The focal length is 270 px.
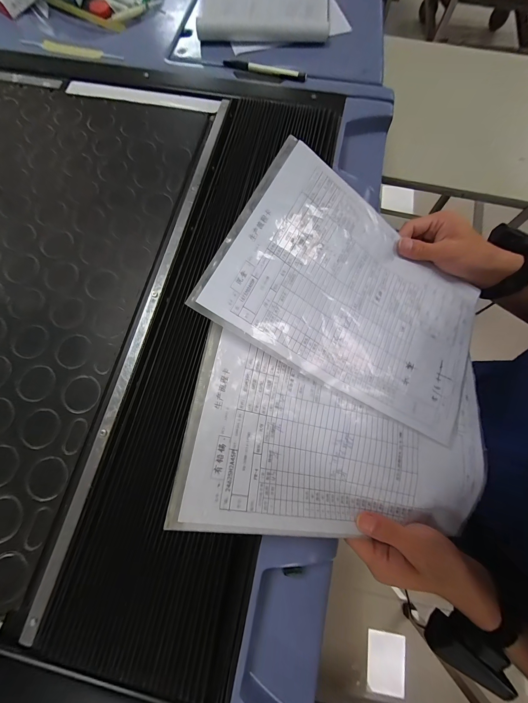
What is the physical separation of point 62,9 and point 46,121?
309 mm

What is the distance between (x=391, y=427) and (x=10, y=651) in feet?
1.338

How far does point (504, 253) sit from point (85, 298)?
516mm

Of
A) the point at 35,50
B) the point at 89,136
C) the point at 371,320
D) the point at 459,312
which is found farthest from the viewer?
the point at 35,50

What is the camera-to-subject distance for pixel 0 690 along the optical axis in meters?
0.227

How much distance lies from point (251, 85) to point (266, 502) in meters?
0.590

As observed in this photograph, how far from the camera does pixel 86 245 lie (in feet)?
1.158

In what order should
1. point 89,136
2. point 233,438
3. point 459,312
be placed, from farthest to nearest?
point 89,136 → point 459,312 → point 233,438

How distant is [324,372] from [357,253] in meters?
0.148

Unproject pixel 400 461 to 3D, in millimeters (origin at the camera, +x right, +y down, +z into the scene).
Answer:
(138, 111, 269)

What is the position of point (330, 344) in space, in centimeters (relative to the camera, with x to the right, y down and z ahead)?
(7.0, -0.8, 28.0)

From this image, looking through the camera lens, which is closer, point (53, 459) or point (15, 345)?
point (53, 459)

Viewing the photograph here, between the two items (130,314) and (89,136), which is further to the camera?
(89,136)

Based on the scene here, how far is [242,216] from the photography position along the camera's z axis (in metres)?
0.259

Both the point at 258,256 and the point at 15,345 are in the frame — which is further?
the point at 15,345

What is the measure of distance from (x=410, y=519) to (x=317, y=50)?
697mm

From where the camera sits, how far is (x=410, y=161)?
1062mm

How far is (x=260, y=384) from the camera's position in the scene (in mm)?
257

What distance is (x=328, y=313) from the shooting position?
28.6 cm

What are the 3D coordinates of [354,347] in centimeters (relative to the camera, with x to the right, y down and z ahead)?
(9.7, -0.5, 28.7)

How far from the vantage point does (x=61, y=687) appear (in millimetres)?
226

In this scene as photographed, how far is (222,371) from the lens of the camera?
0.246m

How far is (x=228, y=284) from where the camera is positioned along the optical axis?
0.249 metres
